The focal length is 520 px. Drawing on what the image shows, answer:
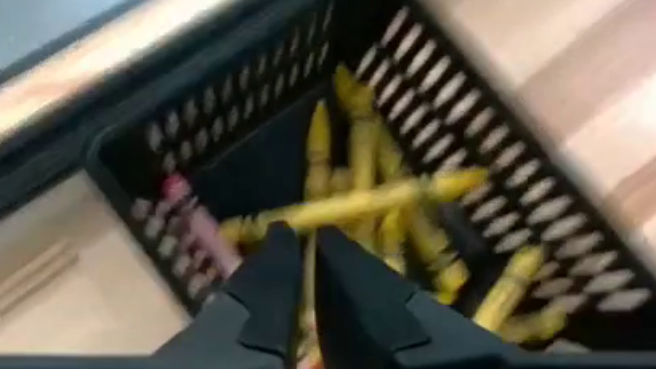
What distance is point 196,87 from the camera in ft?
0.491

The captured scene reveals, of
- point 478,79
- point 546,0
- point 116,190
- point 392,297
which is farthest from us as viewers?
point 546,0

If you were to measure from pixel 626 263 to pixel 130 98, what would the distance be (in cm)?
16.8

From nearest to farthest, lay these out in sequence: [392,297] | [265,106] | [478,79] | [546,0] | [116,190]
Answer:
1. [392,297]
2. [116,190]
3. [478,79]
4. [265,106]
5. [546,0]

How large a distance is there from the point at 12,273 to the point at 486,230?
17.0cm

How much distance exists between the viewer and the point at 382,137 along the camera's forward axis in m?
0.202

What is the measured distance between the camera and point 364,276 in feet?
0.263

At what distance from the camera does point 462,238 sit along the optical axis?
0.665 ft

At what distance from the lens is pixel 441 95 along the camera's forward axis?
177 mm

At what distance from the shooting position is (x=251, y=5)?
189mm

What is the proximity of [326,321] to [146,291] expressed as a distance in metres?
0.112

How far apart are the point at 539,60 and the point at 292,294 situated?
7.45 inches

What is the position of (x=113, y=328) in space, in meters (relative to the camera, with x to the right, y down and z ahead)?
(-0.075, 0.050, 0.174)

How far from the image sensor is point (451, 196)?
0.624ft

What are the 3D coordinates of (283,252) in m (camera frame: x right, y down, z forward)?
(-0.008, 0.011, 0.088)

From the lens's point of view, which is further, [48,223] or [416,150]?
[416,150]

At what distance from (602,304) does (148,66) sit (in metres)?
0.170

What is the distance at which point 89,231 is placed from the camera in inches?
7.01

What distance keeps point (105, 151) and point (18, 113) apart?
57 mm

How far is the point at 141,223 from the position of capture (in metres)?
0.135

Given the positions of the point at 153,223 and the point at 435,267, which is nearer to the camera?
the point at 153,223

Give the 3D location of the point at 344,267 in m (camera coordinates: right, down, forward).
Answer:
(0.002, 0.013, 0.083)

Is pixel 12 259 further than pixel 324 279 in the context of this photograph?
Yes
